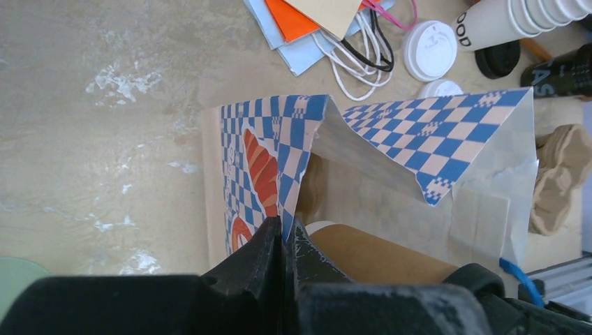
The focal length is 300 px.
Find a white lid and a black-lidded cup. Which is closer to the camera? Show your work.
White lid: pixel (430, 47), depth ≈ 45.5 cm
Black-lidded cup: pixel (560, 77), depth ≈ 50.4 cm
Depths: 45.5 < 50.4
Answer: white lid
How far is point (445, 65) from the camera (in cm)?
47.1
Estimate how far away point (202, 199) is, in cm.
37.6
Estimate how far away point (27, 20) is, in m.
0.306
